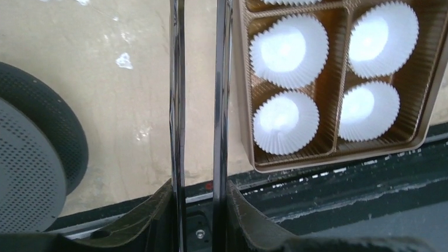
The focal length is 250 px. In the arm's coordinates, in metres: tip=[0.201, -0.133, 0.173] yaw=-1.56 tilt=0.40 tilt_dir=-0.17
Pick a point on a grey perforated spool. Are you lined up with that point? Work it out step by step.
Grey perforated spool: pixel (17, 205)
Going straight down, the gripper lands at: (196, 101)
Offset right in the image: about -0.194 m
Offset up in the image: about -0.094 m
Image right, in the arm's axes = (cos(yaw), sin(yaw)) = (cos(-1.56), sin(-1.56)) = (0.011, -1.000)
Image up, in the arm's axes = (-sin(yaw), cos(yaw)) = (1.000, 0.011)
Move = offset right * image right + offset up * image up = -0.194 * (0.011, -1.000) + (-0.094) * (1.000, 0.011) = (-0.096, 0.193) m
New position = tip + move = (0.201, -0.133) + (-0.096, 0.193) = (0.105, 0.060) m
Distance to move = sqrt((-0.096)^2 + 0.193^2) = 0.216 m
Lined up (within 0.02 m)? 0.216 >= 0.02, so no
